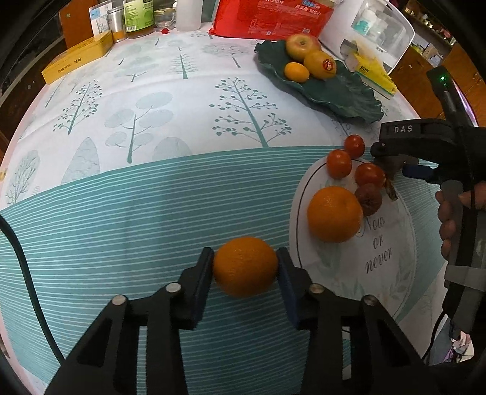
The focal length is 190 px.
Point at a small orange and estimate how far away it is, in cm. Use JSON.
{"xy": [245, 265], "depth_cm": 9.6}
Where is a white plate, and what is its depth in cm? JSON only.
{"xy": [377, 262], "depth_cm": 14.9}
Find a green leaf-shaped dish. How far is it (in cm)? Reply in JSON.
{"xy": [343, 94], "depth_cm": 24.6}
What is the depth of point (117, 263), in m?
0.113
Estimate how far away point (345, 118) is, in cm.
22.2
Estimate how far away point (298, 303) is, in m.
0.071
